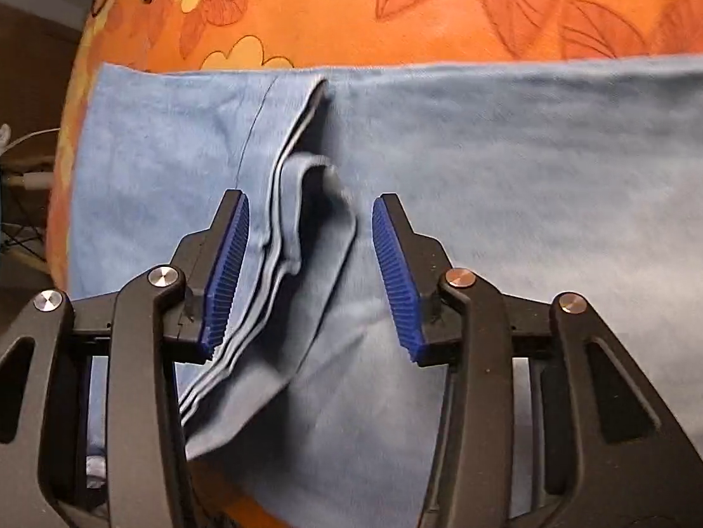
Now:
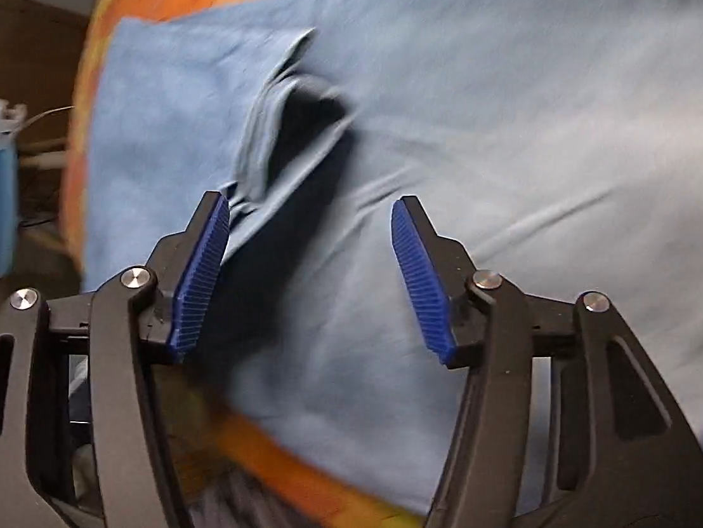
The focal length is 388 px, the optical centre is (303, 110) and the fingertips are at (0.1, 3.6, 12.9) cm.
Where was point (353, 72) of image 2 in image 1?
[356, 183]
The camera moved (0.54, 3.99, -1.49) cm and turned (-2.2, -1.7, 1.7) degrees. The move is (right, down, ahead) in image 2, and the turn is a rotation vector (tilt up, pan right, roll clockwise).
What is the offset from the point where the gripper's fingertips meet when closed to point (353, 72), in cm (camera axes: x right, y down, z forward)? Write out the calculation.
Same point in image 1: (356, 183)
Lens distortion: small
Corrected for the turn = (356, 183) rotated by (2.2, 1.7, -1.7) degrees = (369, 166)
Shift in y = 166 - 72 = 94 px
Pixels from centre = 166 - 110 = 56 px
Depth = (focal length · move down - pixels from centre · move ahead) / shift = (388 · 3.99 - 56 · (-1.49)) / 94 = (1548.12 - (-83.44)) / 94 = 1631.56 / 94 = 17.4 cm
Right of the camera = (x - centre x) · depth / focal length = (353 - 303) · 17.4 / 388 = 2.2 cm
Down from the camera = (y - centre y) · depth / focal length = (72 - 110) · 17.4 / 388 = -1.7 cm
From the fingertips = (right, down, depth) - fingertips = (2.2, -1.7, 17.4) - (0.1, 3.6, 12.9) = (2.1, -5.3, 4.5) cm
Would closing now pinch that exact spot? no
